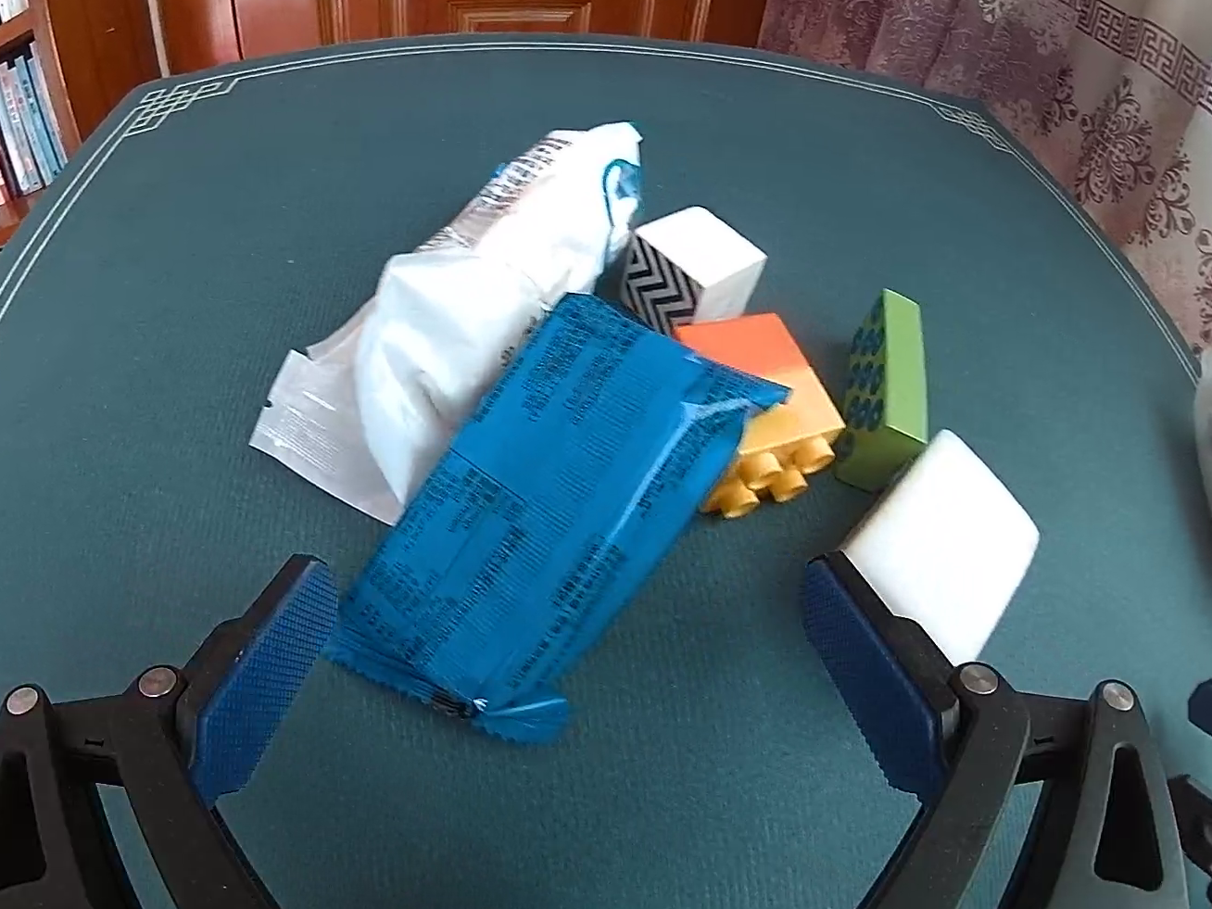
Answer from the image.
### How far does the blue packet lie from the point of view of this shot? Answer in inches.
About 4.2 inches.

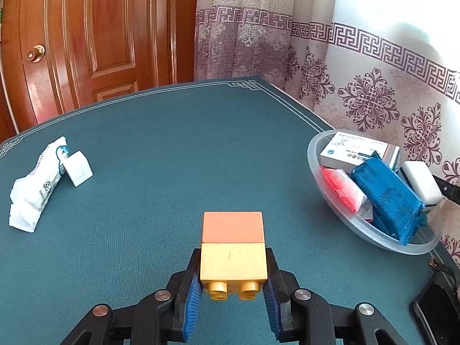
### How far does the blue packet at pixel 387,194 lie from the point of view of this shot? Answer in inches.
About 7.0 inches.

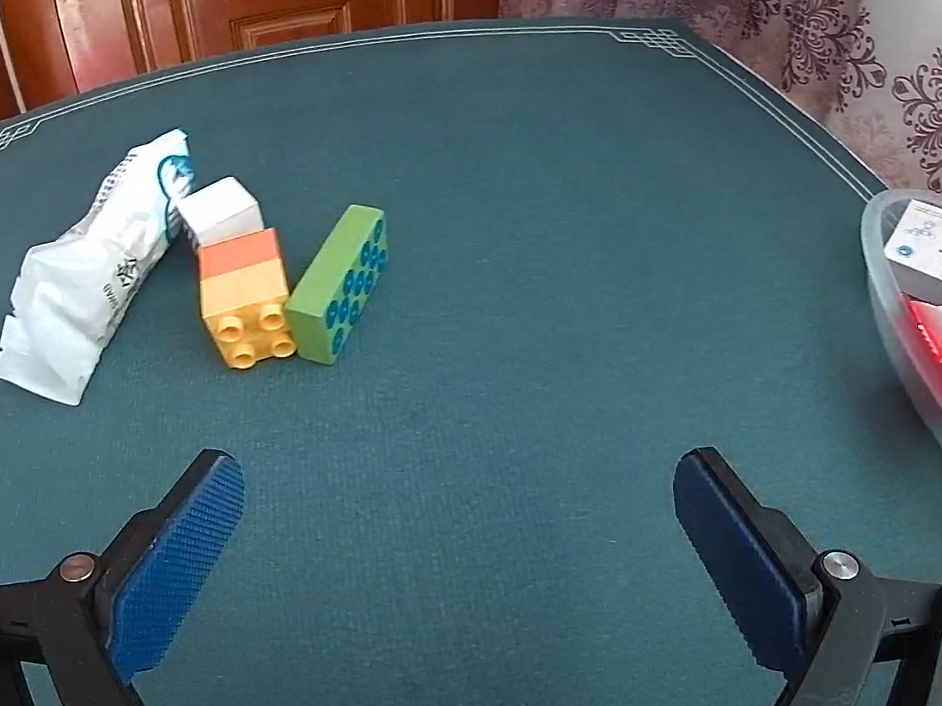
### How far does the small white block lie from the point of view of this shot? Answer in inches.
About 8.3 inches.

